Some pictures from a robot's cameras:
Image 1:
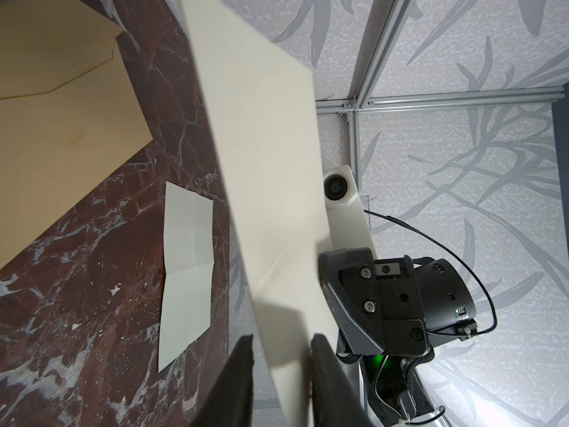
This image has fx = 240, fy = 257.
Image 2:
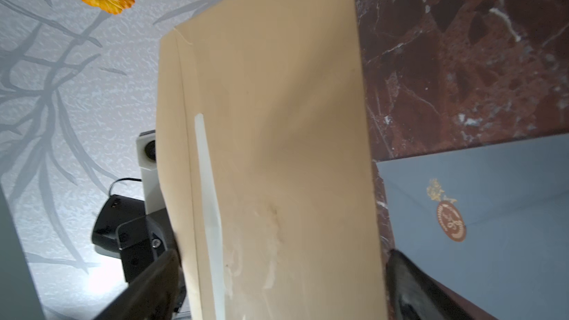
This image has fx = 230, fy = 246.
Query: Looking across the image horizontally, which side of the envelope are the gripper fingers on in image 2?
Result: left
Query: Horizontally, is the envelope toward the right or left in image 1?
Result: left
